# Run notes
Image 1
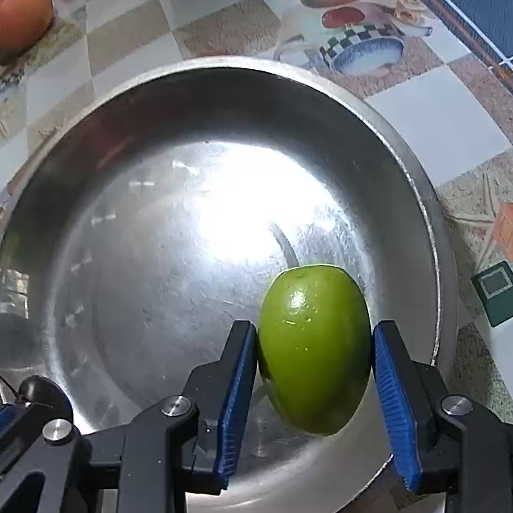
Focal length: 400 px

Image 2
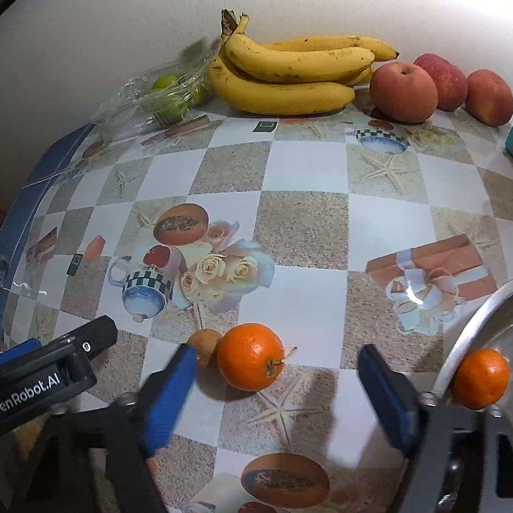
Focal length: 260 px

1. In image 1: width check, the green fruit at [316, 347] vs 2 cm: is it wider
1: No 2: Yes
2: Yes
